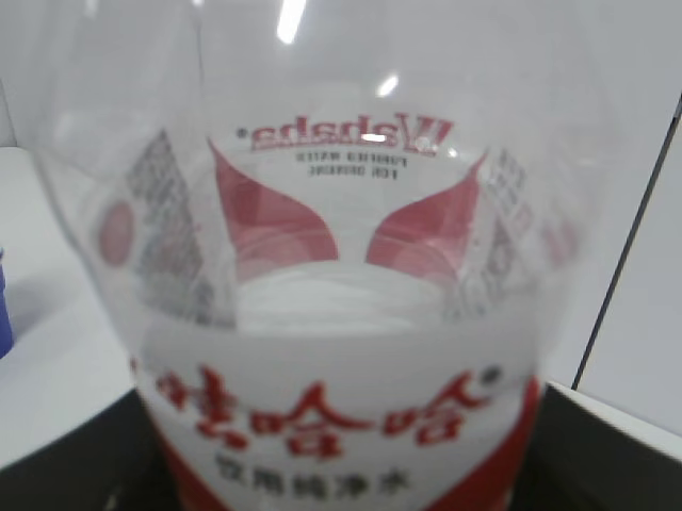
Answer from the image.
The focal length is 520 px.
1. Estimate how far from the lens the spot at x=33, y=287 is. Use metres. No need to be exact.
0.49 m
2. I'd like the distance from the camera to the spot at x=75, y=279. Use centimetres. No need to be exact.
51 cm
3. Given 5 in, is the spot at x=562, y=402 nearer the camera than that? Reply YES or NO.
YES
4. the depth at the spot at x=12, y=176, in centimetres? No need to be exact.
70 cm
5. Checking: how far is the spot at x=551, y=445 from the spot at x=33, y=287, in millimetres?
532 mm
